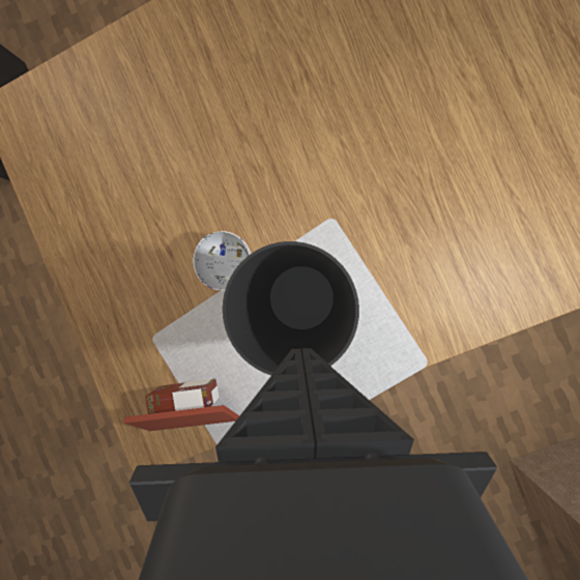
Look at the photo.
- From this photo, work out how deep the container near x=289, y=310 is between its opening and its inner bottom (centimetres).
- 21.4 centimetres
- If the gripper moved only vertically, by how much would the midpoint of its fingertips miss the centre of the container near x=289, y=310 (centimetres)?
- 2.4 centimetres
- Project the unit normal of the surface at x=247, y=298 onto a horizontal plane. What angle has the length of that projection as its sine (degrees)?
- 88°
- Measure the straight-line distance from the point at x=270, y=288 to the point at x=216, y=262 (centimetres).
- 10.8 centimetres
